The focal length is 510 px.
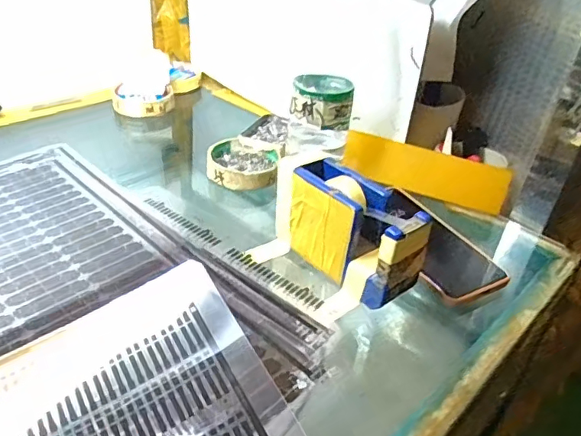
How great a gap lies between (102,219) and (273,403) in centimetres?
25.7

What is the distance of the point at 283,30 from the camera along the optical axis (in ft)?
2.25

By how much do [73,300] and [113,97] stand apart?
379 millimetres

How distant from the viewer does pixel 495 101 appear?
61.7 cm

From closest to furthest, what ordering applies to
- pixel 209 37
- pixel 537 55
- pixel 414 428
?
pixel 414 428, pixel 537 55, pixel 209 37

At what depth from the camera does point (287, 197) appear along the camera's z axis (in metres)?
0.45

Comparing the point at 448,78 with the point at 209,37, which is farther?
the point at 209,37

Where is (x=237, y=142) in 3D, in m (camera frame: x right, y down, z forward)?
(-0.064, -0.090, 0.609)

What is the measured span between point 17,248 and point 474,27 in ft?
1.83

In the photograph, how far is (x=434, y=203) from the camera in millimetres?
567

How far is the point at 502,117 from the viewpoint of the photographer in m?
0.61

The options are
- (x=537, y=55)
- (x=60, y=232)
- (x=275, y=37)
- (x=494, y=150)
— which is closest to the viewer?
(x=60, y=232)

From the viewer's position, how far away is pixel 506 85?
601 mm

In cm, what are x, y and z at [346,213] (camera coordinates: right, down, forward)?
(4.4, -0.3, 40.0)

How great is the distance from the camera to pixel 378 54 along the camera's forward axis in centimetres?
57.0

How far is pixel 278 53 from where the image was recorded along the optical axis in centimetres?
71.7

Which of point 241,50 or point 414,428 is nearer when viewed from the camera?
point 414,428

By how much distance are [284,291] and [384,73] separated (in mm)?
290

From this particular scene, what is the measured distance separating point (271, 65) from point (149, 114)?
190 millimetres

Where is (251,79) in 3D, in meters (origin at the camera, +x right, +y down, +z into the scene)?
(-0.059, -0.213, 0.780)

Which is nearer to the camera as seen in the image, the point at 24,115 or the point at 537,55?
the point at 537,55

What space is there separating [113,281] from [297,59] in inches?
16.31

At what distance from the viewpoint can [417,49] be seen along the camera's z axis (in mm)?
524
